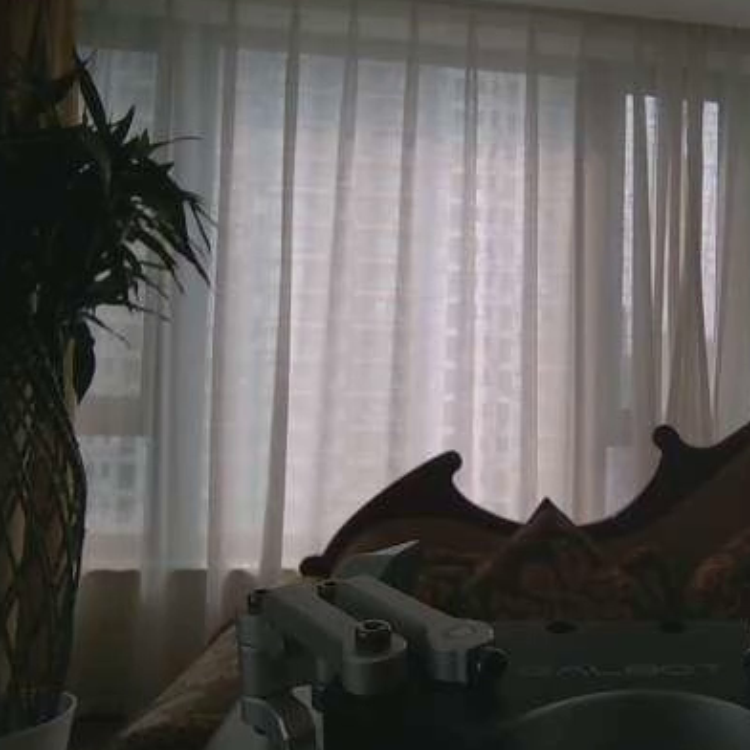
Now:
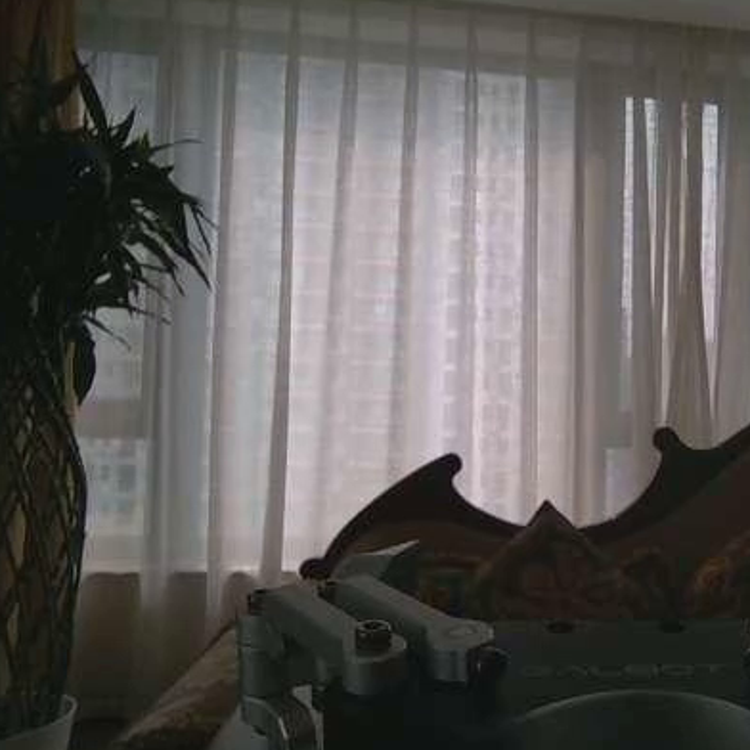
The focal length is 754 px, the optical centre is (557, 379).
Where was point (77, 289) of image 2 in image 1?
[77, 287]
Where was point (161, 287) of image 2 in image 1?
[161, 285]
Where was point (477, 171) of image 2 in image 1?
[477, 168]
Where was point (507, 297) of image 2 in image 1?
[507, 295]
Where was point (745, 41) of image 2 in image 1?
[745, 38]
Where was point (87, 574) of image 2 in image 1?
[86, 572]
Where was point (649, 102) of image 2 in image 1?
[649, 99]
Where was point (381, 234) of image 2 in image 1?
[381, 232]
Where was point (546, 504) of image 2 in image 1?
[545, 502]
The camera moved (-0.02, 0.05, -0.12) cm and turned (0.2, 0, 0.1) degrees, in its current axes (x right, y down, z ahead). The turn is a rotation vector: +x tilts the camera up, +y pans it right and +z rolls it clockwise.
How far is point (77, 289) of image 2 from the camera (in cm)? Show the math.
Match in image 1: (77, 287)
Lens distortion: small
Corrected for the turn = (77, 287) rotated by (-0.2, 0, -0.1) degrees = (77, 291)
Parallax in y = 291 - 289 = 2 px, too small to triangulate
Estimated depth: about 162.4 cm
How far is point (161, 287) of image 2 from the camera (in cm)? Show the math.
Match in image 1: (161, 285)
Lens distortion: small
Corrected for the turn = (161, 285) rotated by (-0.2, 0, -0.1) degrees = (161, 288)
Parallax in y = 288 - 287 = 1 px, too small to triangulate
Estimated depth: about 232.2 cm
